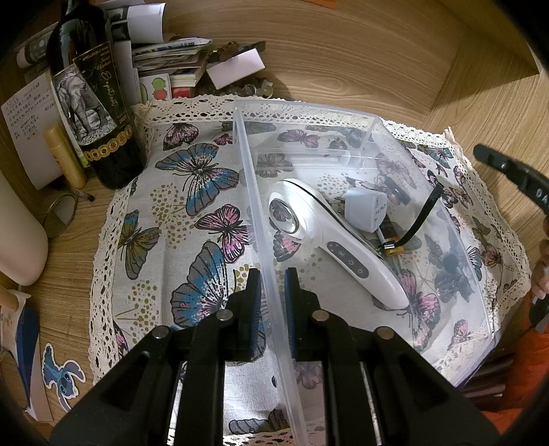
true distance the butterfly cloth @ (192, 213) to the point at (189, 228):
0.6 inches
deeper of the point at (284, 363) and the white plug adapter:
The white plug adapter
